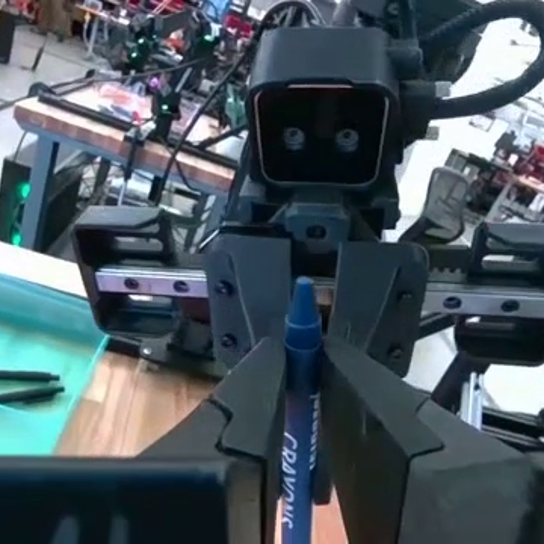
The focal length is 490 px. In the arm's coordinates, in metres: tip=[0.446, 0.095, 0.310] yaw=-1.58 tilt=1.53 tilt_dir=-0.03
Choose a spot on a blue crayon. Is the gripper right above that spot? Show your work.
Blue crayon: pixel (302, 319)
Going straight down, the gripper lands at: (310, 362)
Error right in the image: about -0.005 m
Error up in the image: about 0.001 m
Image right, in the arm's axes = (cos(yaw), sin(yaw)) = (cos(-1.58), sin(-1.58)) = (-0.009, -1.000)
Image up, in the arm's axes = (-sin(yaw), cos(yaw)) = (1.000, -0.009)
Move = error right * image right + error up * image up = -0.005 * (-0.009, -1.000) + 0.001 * (1.000, -0.009) = (0.001, 0.005) m
Goal = tip + move = (0.446, 0.095) + (0.001, 0.005) = (0.447, 0.100) m
Length of the move = sqrt(0.001^2 + 0.005^2) = 0.005 m
Lined up (within 0.02 m)? 0.005 < 0.02, so yes
